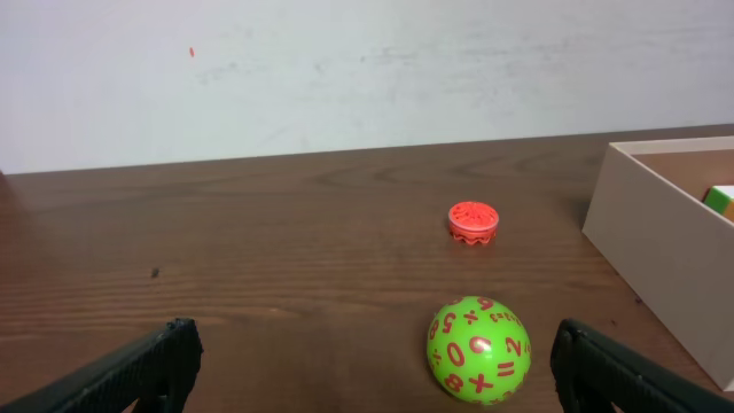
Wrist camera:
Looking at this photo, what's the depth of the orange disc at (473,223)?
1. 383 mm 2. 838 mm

1

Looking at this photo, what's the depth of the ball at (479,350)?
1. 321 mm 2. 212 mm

2

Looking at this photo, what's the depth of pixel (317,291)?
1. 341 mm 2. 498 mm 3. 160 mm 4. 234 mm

1

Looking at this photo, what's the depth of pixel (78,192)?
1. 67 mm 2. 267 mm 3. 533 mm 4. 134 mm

3

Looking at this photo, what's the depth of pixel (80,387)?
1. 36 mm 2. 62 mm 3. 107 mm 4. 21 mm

2

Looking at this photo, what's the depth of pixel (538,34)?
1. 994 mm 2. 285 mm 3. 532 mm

3

